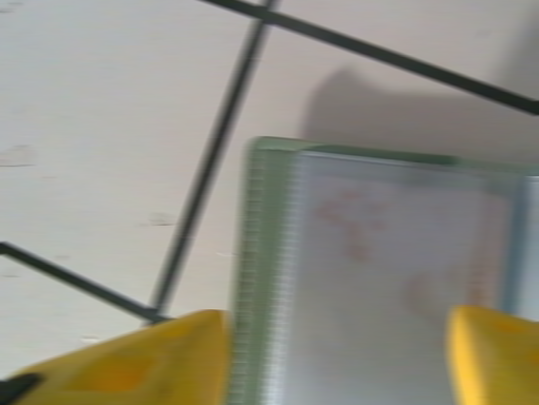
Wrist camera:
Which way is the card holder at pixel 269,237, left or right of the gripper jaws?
left

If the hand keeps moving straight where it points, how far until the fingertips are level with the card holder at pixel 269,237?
3.5 centimetres

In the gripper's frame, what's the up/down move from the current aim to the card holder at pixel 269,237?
0.1 centimetres up

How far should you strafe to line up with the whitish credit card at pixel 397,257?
1.7 centimetres to the right

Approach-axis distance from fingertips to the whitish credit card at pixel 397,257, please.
2.6 centimetres

